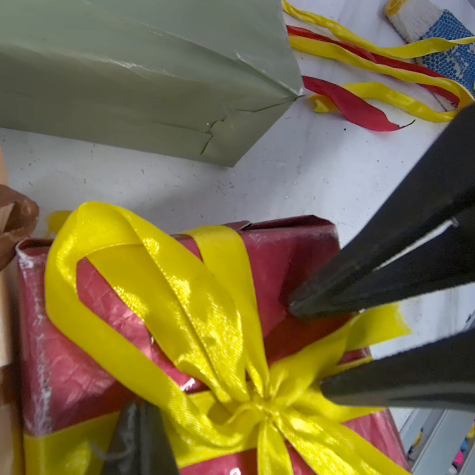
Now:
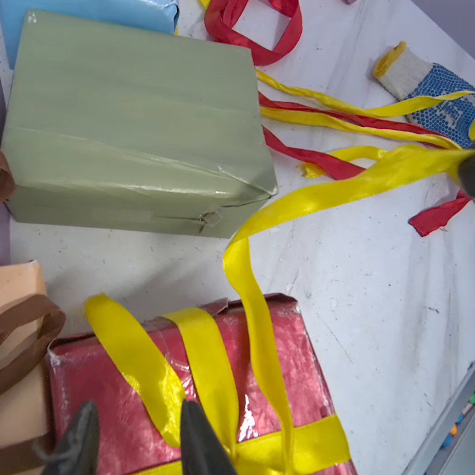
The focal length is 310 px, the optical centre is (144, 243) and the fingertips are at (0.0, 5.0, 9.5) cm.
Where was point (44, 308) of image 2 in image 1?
[9, 198]
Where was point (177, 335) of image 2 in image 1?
[193, 248]
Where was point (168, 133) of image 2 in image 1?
[174, 6]
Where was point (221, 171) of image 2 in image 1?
[238, 58]
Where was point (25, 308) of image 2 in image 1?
out of view
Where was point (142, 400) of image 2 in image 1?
[144, 323]
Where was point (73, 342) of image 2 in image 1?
[51, 246]
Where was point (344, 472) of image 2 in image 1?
[381, 421]
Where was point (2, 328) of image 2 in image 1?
out of view
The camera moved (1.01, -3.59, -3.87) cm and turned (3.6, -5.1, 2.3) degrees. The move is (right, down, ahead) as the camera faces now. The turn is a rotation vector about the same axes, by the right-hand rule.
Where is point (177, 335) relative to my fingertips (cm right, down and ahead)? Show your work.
In image 1: (193, 248)
Lens distortion: small, but non-square pixels can throw off triangulation
Estimated depth ~ 15.2 cm
Right of the camera ~ 1.6 cm
Down from the camera ~ 4.3 cm
Offset = (right, down, depth) - fingertips = (1.6, 4.3, 15.2) - (0.0, 5.0, 9.5) = (1.6, -0.7, 5.7) cm
If I closed now, would that point be between the fingertips? no
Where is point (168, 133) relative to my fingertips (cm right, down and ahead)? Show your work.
In image 1: (174, 6)
Lens distortion: small
Without the rotation = (174, 6) rotated by (-3.6, 5.1, -2.3) degrees = (191, 32)
Parallax in y = 32 - 133 = -101 px
Pixels from centre = 32 - 243 = -211 px
Depth = (focal length * move down - pixels from centre * move ahead) / parallax = (310 * (-3.59) - (-211) * (-3.87)) / (-101) = (-1112.9 - 816.57) / (-101) = -1929.47 / (-101) = 19.1 cm
Right of the camera ~ 1.4 cm
Down from the camera ~ -6.4 cm
Offset = (right, down, depth) - fingertips = (1.4, -6.4, 19.1) - (0.0, 5.0, 9.5) = (1.4, -11.4, 9.6) cm
If I closed now, would that point be between the fingertips? no
